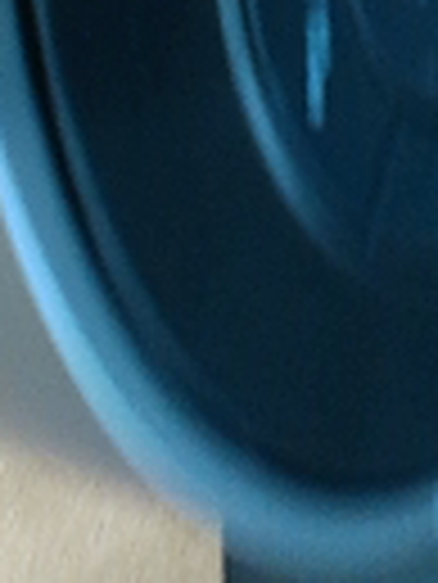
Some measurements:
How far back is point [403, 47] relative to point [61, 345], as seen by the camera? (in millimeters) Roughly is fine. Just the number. 23
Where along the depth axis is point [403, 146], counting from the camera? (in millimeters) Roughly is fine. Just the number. 123
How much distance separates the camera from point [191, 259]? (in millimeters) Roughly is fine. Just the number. 103
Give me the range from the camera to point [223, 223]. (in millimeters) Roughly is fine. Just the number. 105
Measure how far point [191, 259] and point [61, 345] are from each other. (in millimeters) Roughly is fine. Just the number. 12
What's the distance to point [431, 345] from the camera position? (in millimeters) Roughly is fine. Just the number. 131
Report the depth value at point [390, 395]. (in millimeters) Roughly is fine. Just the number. 127
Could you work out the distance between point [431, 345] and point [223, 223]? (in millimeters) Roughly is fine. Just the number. 34
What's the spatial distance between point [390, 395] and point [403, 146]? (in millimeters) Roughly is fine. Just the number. 22
